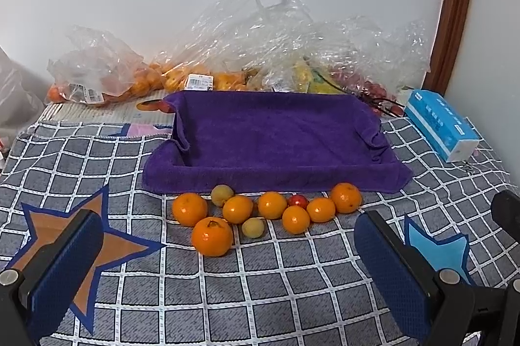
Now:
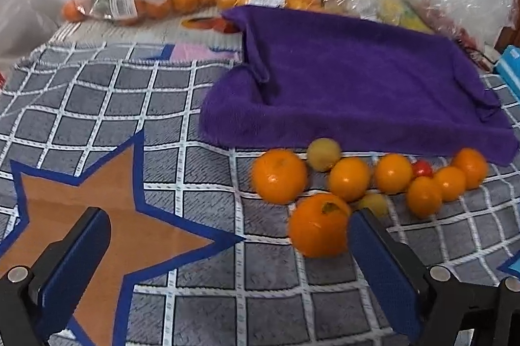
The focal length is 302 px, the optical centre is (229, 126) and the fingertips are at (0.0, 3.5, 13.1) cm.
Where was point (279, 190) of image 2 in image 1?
[187, 217]
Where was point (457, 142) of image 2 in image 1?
[336, 179]
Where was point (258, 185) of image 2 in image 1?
[175, 215]
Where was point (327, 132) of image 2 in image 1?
[223, 181]
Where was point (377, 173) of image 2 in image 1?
[258, 206]
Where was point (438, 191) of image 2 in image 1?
[308, 215]
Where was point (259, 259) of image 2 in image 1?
[175, 257]
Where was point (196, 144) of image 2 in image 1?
[140, 192]
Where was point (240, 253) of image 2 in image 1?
[163, 253]
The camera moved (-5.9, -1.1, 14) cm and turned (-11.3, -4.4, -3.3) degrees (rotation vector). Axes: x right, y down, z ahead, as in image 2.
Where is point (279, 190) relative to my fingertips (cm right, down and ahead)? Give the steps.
In image 1: (187, 217)
Lens distortion: small
With the camera's turn undone = (187, 217) rotated by (11.3, 4.4, 3.3) degrees = (208, 153)
Parallax in x = 208 - 279 = -71 px
Pixels from centre = 208 - 229 = -21 px
Depth = (focal length × move right - pixels from centre × move ahead) / parallax = (302 × (-5.9) - (-21) × 14) / (-71) = (-1781.8 - (-294)) / (-71) = -1487.8 / (-71) = 21.0 cm
Right of the camera = (x - centre x) × depth / focal length = (279 - 229) × 21.0 / 302 = 3.5 cm
Down from the camera = (y - centre y) × depth / focal length = (190 - 126) × 21.0 / 302 = 4.5 cm
Offset = (right, down, depth) - fingertips = (3.5, 4.5, 21.0) - (0.0, 3.5, 13.1) = (3.5, 1.0, 7.9) cm
If I closed now, would that point be between the fingertips? no
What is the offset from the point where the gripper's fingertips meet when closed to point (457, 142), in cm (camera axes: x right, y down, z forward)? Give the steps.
In image 1: (336, 179)
Lens distortion: too large to triangulate
Depth by eye ≈ 24.0 cm
Right of the camera ≈ 23.0 cm
Down from the camera ≈ 1.5 cm
Offset = (right, down, depth) - fingertips = (23.0, 1.5, 24.0) - (0.0, 3.5, 13.1) = (23.0, -2.0, 10.9) cm
If I closed now, would that point be between the fingertips? no
